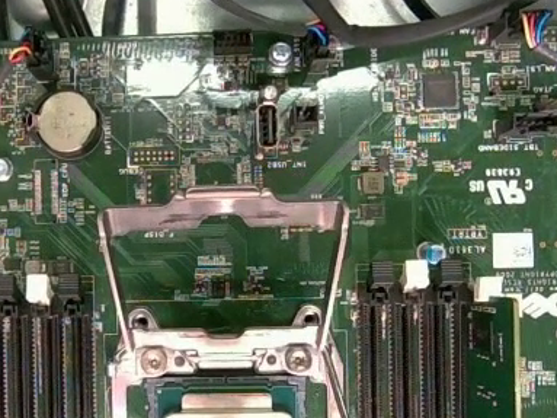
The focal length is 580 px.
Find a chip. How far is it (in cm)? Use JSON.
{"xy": [438, 86], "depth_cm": 18.8}
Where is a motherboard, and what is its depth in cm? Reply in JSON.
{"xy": [361, 275], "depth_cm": 18.8}
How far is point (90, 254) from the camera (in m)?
0.192
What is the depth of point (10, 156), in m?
0.194
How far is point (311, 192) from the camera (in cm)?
18.8
